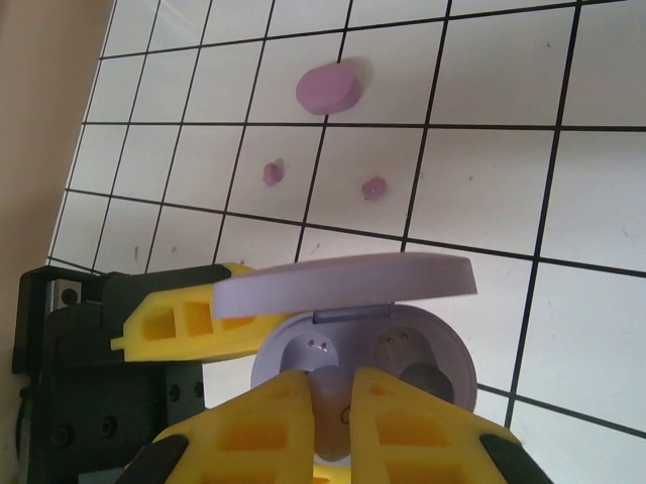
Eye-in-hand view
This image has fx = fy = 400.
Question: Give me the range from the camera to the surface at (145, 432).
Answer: Approximately 14.0 centimeters

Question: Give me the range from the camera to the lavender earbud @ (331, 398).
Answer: Approximately 8.6 centimeters

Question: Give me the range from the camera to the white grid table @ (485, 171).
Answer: Approximately 31.5 centimeters

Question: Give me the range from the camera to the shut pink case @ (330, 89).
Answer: Approximately 36.4 centimeters

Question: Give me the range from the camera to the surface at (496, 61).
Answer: Approximately 32.4 centimeters

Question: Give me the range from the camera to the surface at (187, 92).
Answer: Approximately 48.7 centimeters

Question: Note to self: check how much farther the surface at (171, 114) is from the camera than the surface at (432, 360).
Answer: Approximately 38.9 centimeters

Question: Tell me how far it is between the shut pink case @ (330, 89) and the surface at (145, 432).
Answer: Approximately 31.5 centimeters

